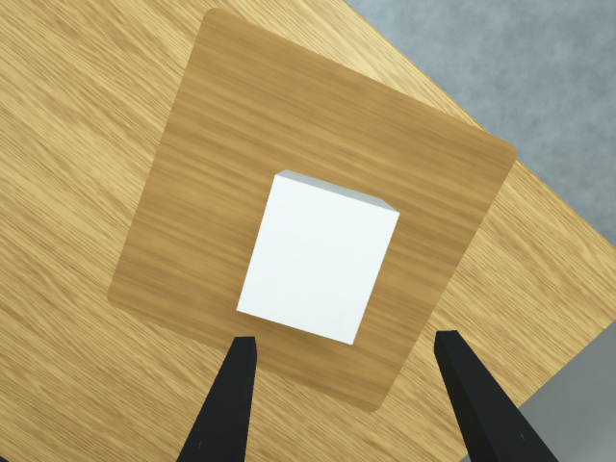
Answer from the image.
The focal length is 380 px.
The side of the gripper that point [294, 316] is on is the left.
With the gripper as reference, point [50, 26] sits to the left.
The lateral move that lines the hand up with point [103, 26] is 7.3 inches left.
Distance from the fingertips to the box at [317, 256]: 5.4 inches.
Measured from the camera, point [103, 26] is 12.8 inches away.
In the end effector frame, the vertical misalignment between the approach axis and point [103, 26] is 3.6 inches up.
